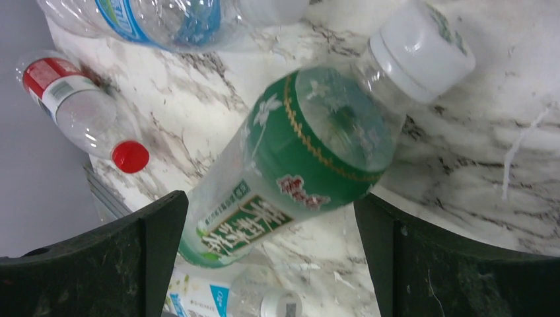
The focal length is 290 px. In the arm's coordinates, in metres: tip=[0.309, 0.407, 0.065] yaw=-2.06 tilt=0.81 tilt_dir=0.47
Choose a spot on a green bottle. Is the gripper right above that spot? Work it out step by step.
Green bottle: at (304, 160)
Where the gripper would land: (269, 195)
Offset right in the picture ≈ 0.033 m
Offset up in the picture ≈ 0.037 m
Picture right, in the arm's axes = (cos(yaw), sin(yaw)) = (cos(-2.06), sin(-2.06)) = (-0.470, -0.883)
Picture up, in the arm's axes = (-sin(yaw), cos(yaw)) = (0.883, -0.470)
Move = offset right × picture right + offset up × picture up = 0.033 × (-0.470, -0.883) + 0.037 × (0.883, -0.470) = (0.017, -0.047) m
Goal = tip + move = (0.309, 0.407) + (0.017, -0.047) = (0.326, 0.360) m
Length of the move = √(0.017² + (-0.047)²) = 0.050 m
Lined up (within 0.02 m)? 0.050 ≥ 0.02, so no
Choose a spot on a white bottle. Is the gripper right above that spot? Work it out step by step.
White bottle: at (92, 122)
Where the gripper would land: (269, 195)
Offset right in the picture ≈ -0.256 m
Offset up in the picture ≈ -0.013 m, ignoring height (the point only appears above the landing spot because of the viewpoint)
Picture right, in the arm's axes = (cos(yaw), sin(yaw)) = (cos(-2.06), sin(-2.06)) = (-0.470, -0.883)
Picture up, in the arm's axes = (-sin(yaw), cos(yaw)) = (0.883, -0.470)
Move = offset right × picture right + offset up × picture up = -0.256 × (-0.470, -0.883) + (-0.013) × (0.883, -0.470) = (0.109, 0.232) m
Goal = tip + move = (0.309, 0.407) + (0.109, 0.232) = (0.418, 0.639) m
Length of the move = √(0.109² + 0.232²) = 0.256 m
Lined up (within 0.02 m)? 0.256 ≥ 0.02, so no
